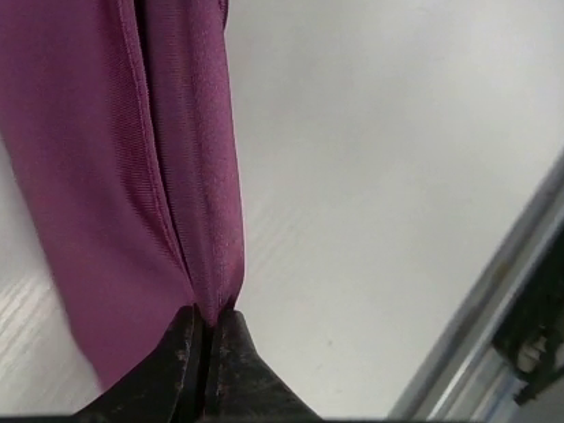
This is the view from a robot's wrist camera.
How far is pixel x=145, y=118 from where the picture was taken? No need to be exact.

Roughly 13 cm.

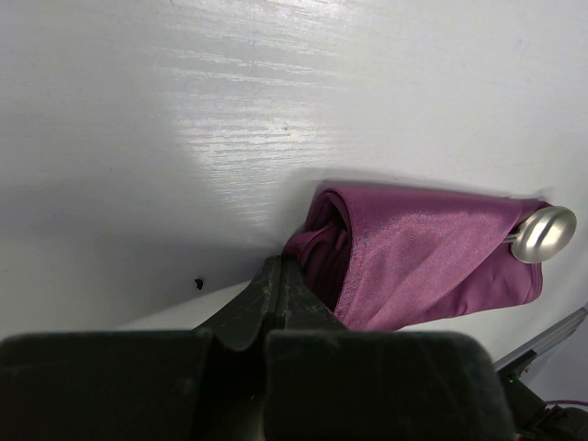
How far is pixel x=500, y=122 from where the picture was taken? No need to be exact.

Roughly 18 cm.

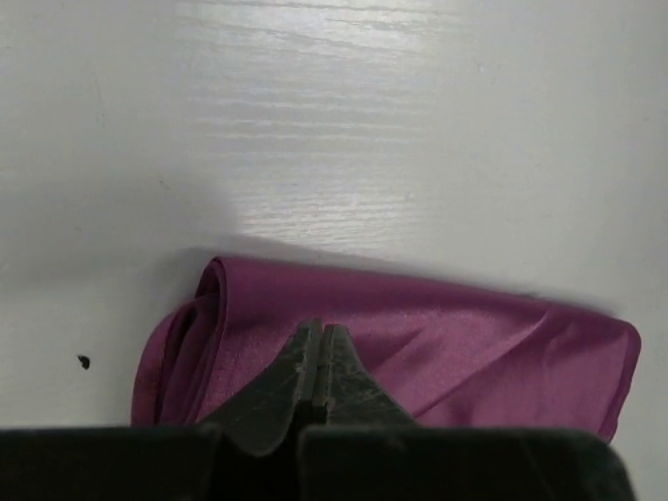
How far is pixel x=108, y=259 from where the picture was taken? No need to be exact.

Roughly 16 cm.

